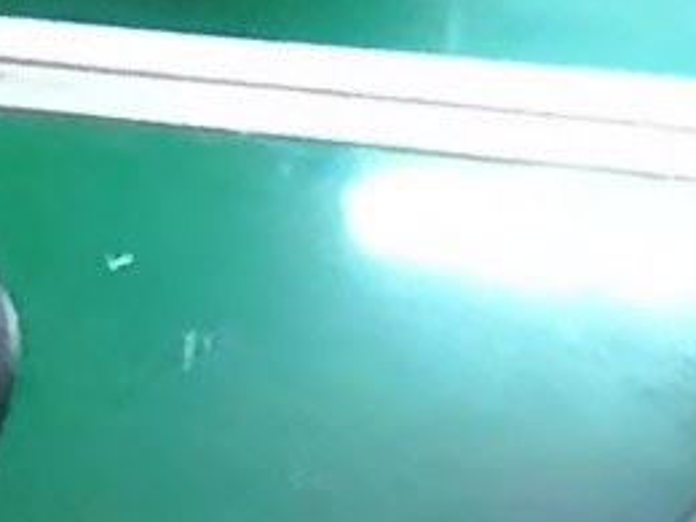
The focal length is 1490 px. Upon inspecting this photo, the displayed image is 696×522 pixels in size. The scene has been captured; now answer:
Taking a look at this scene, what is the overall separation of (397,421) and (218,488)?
0.072 metres

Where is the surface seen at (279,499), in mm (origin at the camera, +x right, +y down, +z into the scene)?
(-25, 88, 545)

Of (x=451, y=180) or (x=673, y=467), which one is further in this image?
(x=451, y=180)

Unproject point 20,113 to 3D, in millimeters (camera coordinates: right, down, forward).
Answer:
(-138, -62, 631)

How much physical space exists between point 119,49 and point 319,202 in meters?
0.114

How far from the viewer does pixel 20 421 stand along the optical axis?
1.869 ft

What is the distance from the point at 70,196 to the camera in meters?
0.612

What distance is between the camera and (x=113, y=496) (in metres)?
0.549

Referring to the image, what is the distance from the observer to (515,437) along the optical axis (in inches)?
21.82

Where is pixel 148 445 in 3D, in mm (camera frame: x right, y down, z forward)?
(-75, 70, 559)

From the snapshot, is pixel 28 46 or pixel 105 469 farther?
pixel 28 46

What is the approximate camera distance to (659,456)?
21.65 inches

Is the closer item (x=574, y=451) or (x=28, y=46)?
(x=574, y=451)

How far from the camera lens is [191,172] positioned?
0.613 meters

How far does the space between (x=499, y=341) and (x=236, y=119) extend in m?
0.148

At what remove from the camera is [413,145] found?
2.002 ft

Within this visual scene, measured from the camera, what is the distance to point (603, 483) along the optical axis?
1.787 ft

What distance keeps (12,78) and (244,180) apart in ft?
0.368

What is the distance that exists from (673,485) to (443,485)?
0.279 feet

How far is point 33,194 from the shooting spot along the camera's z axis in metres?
0.613

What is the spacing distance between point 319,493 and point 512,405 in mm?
81
